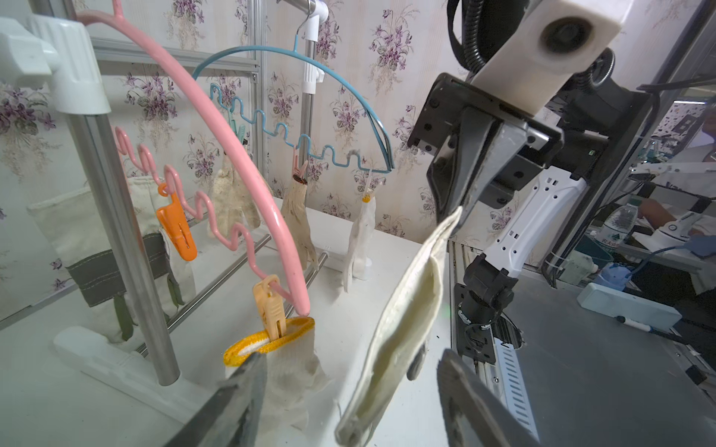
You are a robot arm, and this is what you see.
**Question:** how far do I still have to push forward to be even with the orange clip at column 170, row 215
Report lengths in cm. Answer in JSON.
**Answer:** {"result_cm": 15.9}

